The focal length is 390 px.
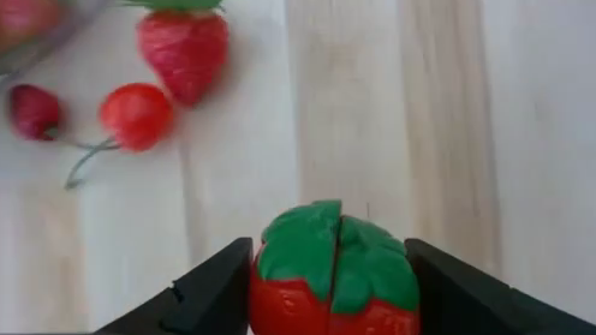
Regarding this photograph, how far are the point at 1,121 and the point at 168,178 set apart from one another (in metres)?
0.07

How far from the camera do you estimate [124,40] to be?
0.15 metres

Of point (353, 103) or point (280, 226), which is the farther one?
point (353, 103)

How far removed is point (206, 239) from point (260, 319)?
7.3cm

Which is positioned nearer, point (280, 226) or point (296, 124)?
point (280, 226)

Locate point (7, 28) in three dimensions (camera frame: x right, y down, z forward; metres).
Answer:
(-0.105, -0.050, 0.141)

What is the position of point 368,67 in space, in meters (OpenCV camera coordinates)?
(0.027, -0.038, 0.153)

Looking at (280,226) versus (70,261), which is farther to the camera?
(70,261)

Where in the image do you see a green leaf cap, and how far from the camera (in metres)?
[335, 298], 0.080 metres

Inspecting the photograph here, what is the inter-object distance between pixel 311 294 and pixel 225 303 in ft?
0.06

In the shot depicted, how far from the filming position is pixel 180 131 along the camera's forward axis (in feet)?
0.50

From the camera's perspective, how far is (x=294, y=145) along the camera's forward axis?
0.15 meters

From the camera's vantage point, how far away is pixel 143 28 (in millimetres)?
133

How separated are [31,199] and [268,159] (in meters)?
0.10

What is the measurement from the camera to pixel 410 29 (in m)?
0.15

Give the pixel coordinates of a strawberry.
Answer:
(183,42)

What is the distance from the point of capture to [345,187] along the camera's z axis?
0.15 m

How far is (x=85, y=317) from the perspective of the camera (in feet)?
0.50

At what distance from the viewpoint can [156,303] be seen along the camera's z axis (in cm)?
6.6
